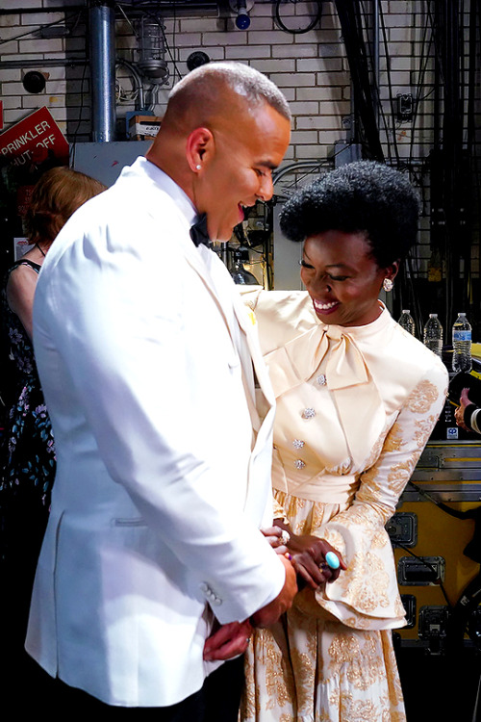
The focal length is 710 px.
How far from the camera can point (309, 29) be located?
5.00 m

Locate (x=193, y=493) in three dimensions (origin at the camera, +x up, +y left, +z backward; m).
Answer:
(-0.18, 0.06, -0.94)

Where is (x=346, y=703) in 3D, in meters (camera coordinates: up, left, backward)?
(-0.71, -0.22, -1.47)

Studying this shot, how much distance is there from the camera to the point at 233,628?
1.09 metres

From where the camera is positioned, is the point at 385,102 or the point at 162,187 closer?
the point at 162,187

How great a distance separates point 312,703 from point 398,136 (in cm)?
440

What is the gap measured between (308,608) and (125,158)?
371cm

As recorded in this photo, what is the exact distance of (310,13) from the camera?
500cm

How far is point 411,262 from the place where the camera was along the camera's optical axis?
480 centimetres

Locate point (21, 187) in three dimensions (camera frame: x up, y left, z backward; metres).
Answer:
(1.26, 1.59, -5.12)

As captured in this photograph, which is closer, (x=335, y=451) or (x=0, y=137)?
(x=335, y=451)

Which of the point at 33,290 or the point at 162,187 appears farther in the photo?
the point at 33,290

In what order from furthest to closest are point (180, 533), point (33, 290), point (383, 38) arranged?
point (383, 38) → point (33, 290) → point (180, 533)

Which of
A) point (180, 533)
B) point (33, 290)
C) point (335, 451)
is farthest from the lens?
point (33, 290)

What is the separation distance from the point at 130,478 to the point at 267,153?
544mm

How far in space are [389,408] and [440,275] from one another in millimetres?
3664

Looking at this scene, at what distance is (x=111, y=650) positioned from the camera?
1011 millimetres

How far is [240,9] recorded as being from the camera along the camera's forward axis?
4.92m

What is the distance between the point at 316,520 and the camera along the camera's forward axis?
1.54m

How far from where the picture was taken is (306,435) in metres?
1.49

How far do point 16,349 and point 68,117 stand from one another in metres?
3.47

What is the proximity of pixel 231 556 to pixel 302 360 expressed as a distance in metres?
0.64

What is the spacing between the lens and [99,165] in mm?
4613
